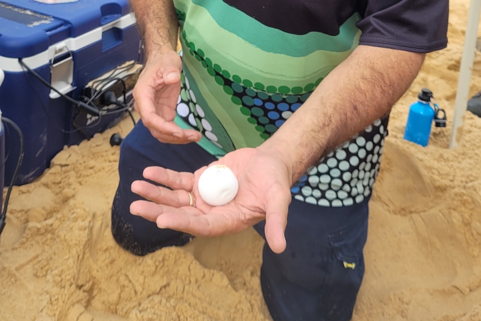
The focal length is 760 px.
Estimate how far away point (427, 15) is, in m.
1.52
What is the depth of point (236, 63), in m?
1.71
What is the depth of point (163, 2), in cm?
192.2
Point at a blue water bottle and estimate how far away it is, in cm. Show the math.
Location: (420, 119)
Opposite edges: (415, 143), (426, 88)
Size in the image = sqrt((426 - 415)^2 + (143 - 88)^2) = 56 px
Actual size ≈ 18.0 cm
Distance = focal length * actual size / size in the image = 760 * 18.0 / 56 = 244.3 cm
